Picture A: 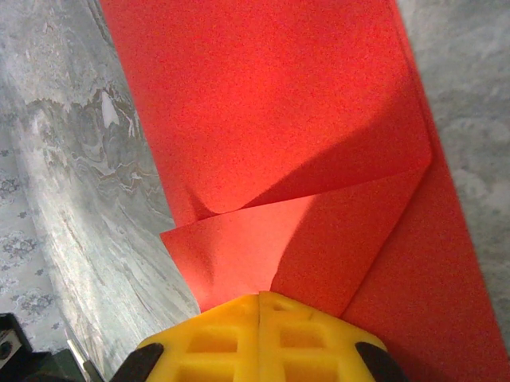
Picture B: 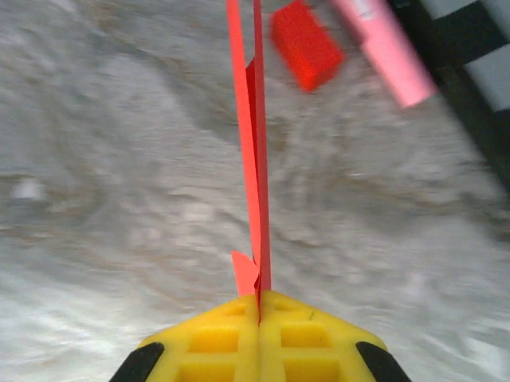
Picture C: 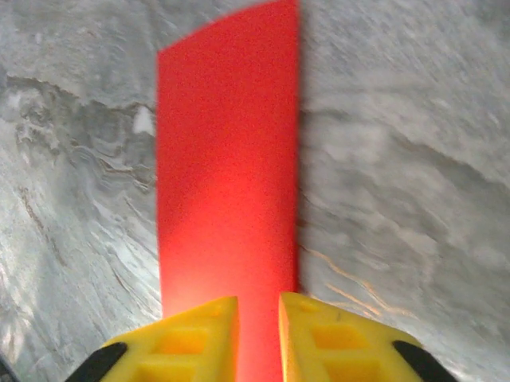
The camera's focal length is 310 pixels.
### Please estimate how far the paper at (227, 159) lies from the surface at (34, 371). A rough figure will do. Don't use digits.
fourteen inches

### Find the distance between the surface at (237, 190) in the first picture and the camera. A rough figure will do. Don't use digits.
four inches

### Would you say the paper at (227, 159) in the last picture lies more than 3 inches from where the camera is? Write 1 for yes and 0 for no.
1

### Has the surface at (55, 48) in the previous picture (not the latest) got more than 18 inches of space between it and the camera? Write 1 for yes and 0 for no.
0

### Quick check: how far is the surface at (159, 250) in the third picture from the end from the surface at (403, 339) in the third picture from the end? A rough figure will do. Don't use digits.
five inches

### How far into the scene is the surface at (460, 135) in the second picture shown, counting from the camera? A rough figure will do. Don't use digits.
ten inches

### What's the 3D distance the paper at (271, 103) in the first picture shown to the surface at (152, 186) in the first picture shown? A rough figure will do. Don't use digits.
three inches

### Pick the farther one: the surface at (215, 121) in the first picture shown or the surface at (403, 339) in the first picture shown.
the surface at (215, 121) in the first picture shown

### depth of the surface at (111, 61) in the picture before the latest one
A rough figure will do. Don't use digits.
ten inches

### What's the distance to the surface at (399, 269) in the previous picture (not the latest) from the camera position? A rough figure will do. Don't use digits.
nine inches

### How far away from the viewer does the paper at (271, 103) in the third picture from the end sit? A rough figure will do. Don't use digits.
three inches

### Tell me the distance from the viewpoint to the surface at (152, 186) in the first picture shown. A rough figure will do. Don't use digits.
five inches

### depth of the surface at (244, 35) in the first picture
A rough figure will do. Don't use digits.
three inches

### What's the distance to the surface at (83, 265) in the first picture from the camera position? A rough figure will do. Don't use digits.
twelve inches

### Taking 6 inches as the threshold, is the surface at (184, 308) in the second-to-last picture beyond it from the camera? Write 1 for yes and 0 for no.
1

